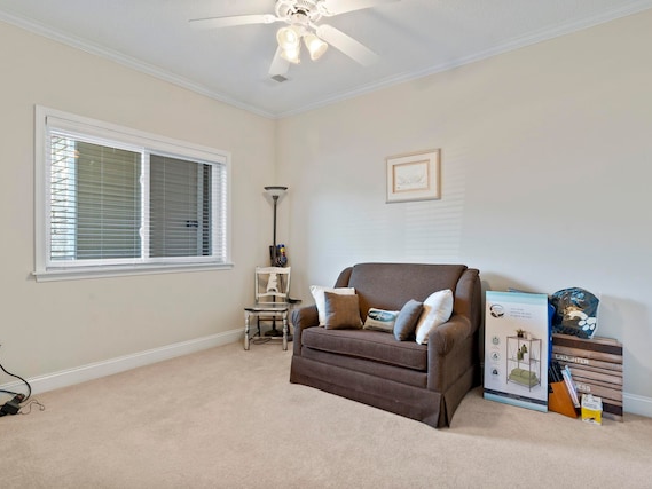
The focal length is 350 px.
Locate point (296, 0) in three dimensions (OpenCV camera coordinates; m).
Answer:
(-0.19, -1.53, 2.21)

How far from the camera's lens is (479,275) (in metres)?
2.94

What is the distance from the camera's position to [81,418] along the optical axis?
7.53 ft

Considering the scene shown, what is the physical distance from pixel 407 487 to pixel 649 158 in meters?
2.55

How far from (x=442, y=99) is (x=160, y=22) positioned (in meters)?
2.38

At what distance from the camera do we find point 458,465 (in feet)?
5.76

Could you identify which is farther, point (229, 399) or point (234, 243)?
point (234, 243)

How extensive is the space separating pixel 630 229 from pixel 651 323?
0.64 metres

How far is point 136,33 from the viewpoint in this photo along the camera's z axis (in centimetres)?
280

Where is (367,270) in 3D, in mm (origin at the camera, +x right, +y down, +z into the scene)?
(395, 251, 3327)

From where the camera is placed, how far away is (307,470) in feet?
5.73

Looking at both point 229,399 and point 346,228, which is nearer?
point 229,399

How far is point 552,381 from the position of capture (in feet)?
7.70

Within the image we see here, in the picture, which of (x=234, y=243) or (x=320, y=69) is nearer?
(x=320, y=69)

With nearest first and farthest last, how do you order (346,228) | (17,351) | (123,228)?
(17,351) < (123,228) < (346,228)

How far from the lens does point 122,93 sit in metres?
3.16

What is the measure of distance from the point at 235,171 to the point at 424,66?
2.28 meters

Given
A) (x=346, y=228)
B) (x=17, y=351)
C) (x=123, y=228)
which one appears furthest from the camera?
(x=346, y=228)

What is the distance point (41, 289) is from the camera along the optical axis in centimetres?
276

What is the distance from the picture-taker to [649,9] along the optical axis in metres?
2.28

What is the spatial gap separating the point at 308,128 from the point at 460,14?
2106 millimetres

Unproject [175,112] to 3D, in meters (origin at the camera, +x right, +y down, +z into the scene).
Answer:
(-1.49, -1.32, 3.55)

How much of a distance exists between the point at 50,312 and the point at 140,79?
2144 millimetres
